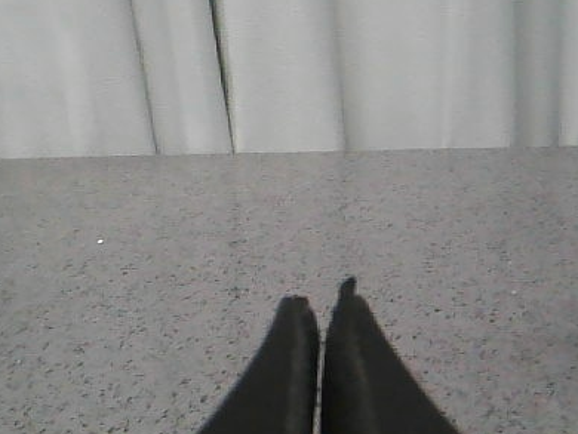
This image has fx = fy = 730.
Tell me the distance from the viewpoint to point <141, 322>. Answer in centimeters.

approximately 43.3 cm

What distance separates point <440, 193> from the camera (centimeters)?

approximately 57.1 cm

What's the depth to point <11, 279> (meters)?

approximately 0.488 m

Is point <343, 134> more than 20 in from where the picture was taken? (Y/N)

Y

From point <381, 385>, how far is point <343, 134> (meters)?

approximately 0.591 m

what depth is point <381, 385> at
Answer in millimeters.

approximately 87 mm

